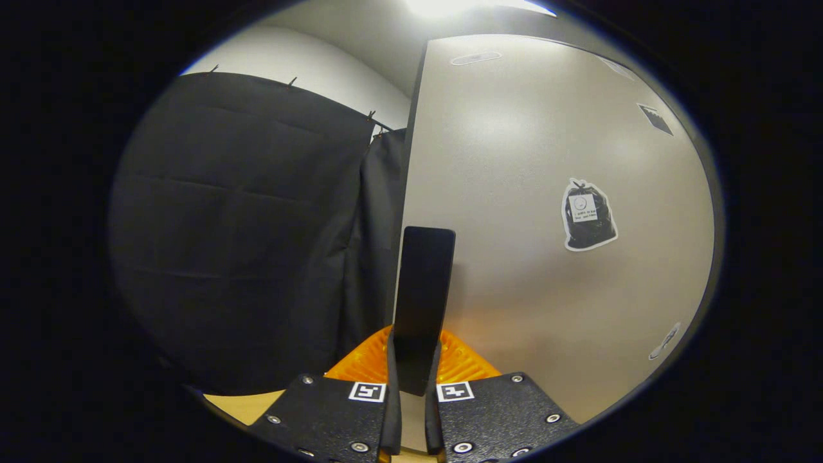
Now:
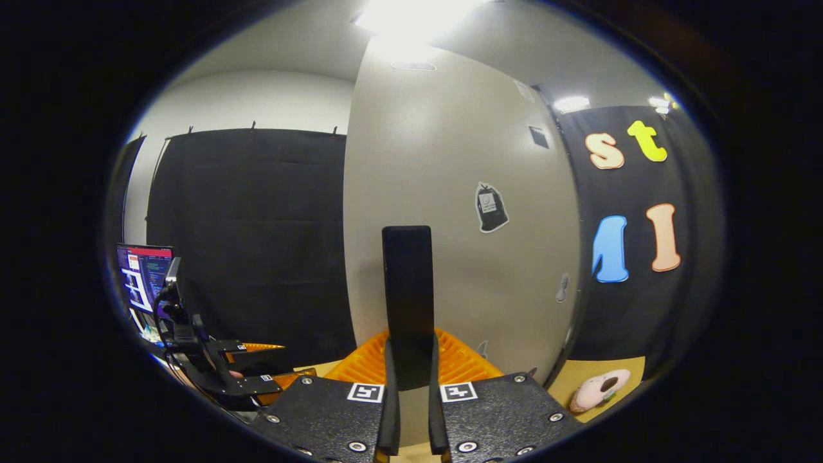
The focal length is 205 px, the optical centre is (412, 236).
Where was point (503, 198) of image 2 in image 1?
moved
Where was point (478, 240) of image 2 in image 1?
moved
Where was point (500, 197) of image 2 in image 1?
moved
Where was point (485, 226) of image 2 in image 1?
moved
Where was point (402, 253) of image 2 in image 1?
moved
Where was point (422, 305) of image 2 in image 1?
moved
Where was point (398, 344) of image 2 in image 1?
on the gripper
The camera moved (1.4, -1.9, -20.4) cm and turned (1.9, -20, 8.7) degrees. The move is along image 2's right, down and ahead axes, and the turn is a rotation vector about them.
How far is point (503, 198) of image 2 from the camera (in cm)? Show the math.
Same point in image 1: it moved, so can't triangulate
Depth by eye ≈ 18.7 cm
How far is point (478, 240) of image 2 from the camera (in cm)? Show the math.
Same point in image 1: it moved, so can't triangulate
Depth by eye ≈ 17.4 cm
